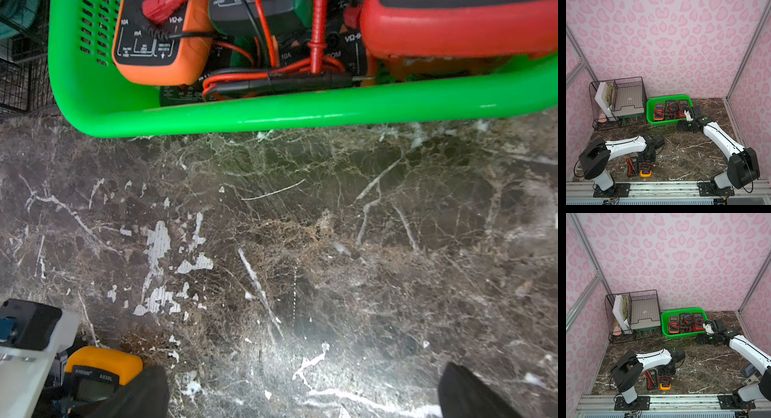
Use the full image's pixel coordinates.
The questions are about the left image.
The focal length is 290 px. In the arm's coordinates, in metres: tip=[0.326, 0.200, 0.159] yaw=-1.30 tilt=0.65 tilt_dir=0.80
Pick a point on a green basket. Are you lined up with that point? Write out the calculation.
Green basket: pixel (294, 113)
Where the gripper would land, going straight down: (369, 302)
Offset right in the picture ≈ -0.022 m
Offset up in the picture ≈ 0.106 m
Picture right, in the arm's axes = (cos(yaw), sin(yaw)) = (cos(-1.30), sin(-1.30)) = (0.267, -0.964)
Picture up, in the arm's axes = (-sin(yaw), cos(yaw)) = (0.964, 0.267)
Move = offset right × picture right + offset up × picture up = -0.022 × (0.267, -0.964) + 0.106 × (0.964, 0.267) = (0.096, 0.050) m
Target = tip + move = (0.326, 0.200) + (0.096, 0.050) = (0.422, 0.250) m
Distance to move = √(0.096² + 0.050²) = 0.108 m
Lined up (within 0.02 m)? 0.108 ≥ 0.02, so no
